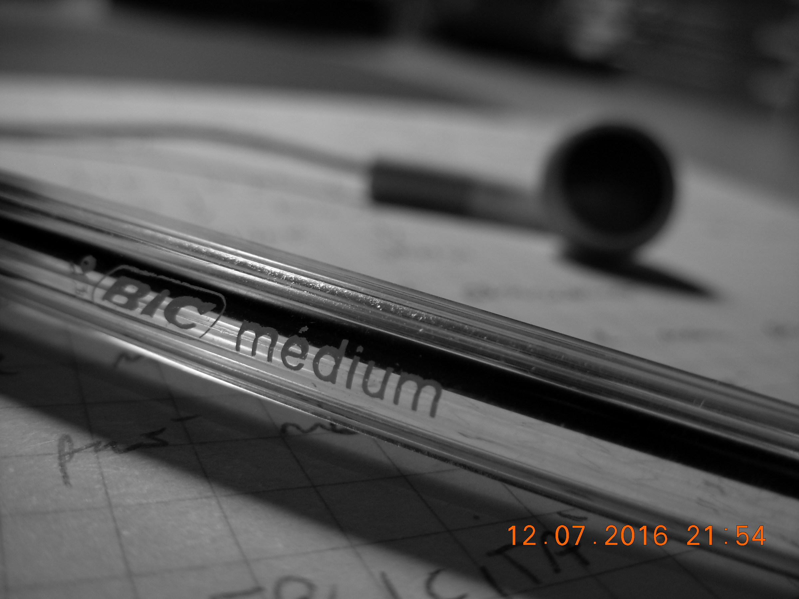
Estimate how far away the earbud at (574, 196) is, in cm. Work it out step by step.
Opposite edges: (370, 190), (674, 190)
Actual span ≈ 3.8 cm
Span in pixels = 674 - 370 = 304 px
Focal length ≈ 880 px
Distance from the camera = focal length * actual span / span in pixels = 880 * 3.8 / 304 = 11.0 cm
